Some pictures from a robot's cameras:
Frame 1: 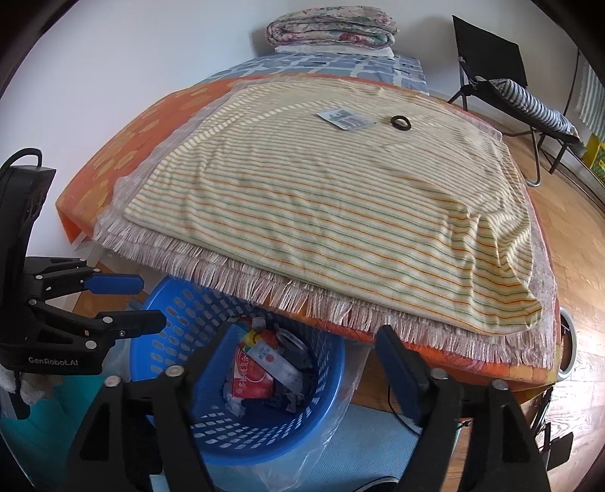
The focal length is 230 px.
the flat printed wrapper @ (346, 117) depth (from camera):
0.309 m
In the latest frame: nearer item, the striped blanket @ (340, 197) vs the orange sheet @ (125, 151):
the striped blanket
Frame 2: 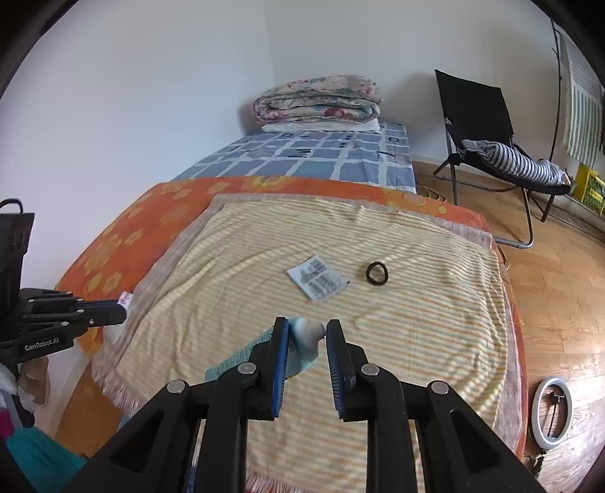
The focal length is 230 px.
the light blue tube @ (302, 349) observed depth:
0.117 m
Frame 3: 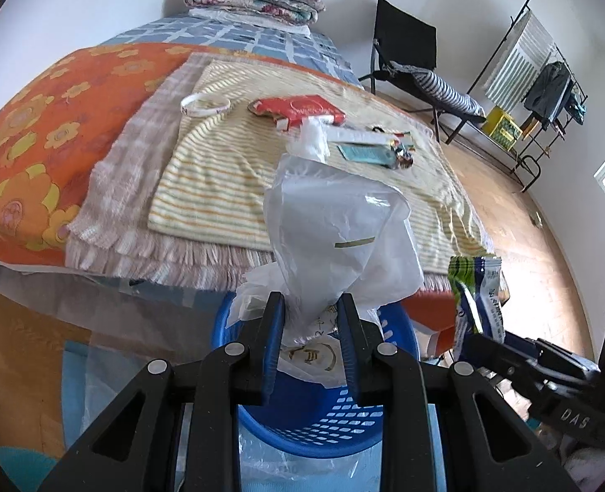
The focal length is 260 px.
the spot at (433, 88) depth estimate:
0.878 m
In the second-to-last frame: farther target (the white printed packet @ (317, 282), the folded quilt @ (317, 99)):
the folded quilt
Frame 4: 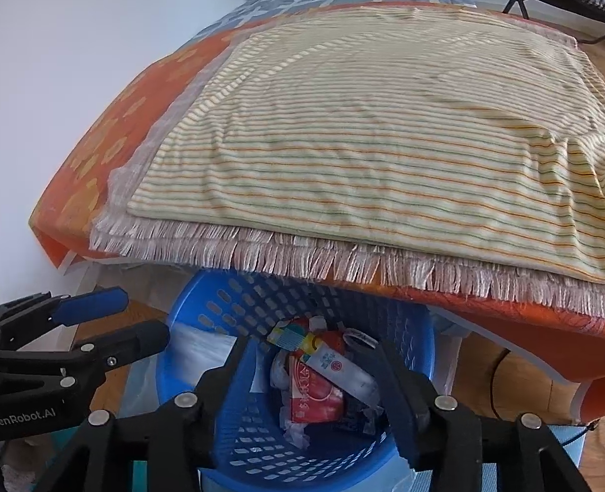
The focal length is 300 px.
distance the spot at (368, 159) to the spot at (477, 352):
0.356 m
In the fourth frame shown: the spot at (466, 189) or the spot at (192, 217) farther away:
the spot at (192, 217)
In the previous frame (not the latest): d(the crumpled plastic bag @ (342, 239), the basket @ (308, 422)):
0.416 m
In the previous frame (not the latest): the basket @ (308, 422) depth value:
0.372 m
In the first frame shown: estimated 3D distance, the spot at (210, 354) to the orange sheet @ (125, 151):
0.605 m
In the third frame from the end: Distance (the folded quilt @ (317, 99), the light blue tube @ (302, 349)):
1.324 m
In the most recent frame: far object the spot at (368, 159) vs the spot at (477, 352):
the spot at (477, 352)
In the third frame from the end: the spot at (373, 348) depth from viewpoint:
0.260 m
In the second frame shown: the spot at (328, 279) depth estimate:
0.336 m
